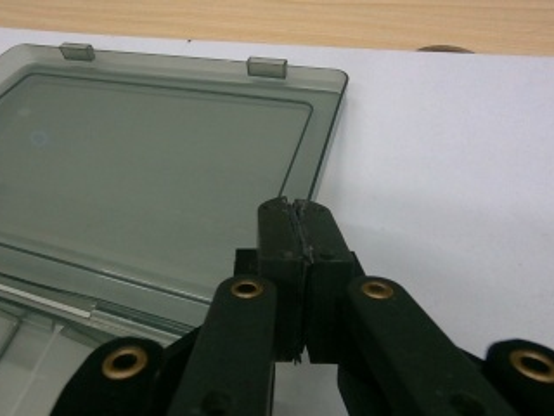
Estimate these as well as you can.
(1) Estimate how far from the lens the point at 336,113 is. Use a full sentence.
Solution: The z-distance from the camera to the point at 336,113 is 17.8 centimetres.
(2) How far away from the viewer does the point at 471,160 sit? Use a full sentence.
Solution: The estimated depth of the point at 471,160 from the camera is 15.7 centimetres.
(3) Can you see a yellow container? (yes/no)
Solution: No
